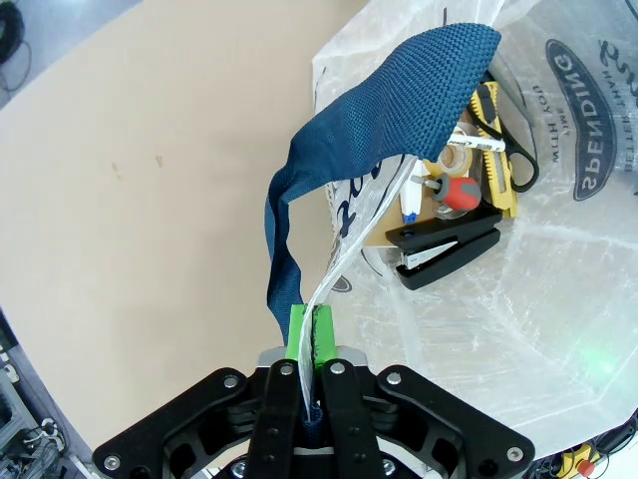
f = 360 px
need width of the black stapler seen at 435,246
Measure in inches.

2 in, roughly.

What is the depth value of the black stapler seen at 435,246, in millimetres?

Around 325 mm.

